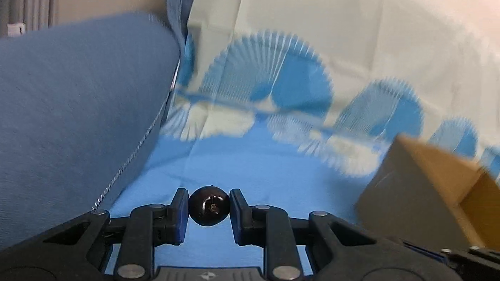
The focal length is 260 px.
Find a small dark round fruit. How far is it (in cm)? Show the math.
Pixel: (209, 208)
Opposite edges: (209, 185), (209, 226)
Size in the image = 226 - 185 = 41 px
Real size: about 2.2 cm
Depth = focal length * real size / size in the image = 260 * 2.2 / 41 = 14.0 cm
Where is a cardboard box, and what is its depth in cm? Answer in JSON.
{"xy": [412, 192], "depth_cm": 23.4}
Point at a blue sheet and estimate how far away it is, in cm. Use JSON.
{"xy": [238, 171], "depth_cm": 37.4}
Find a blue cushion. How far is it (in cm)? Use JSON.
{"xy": [40, 121], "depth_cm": 14.5}
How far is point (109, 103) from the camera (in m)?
0.23
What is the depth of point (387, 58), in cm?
47.9
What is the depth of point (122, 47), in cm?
29.4
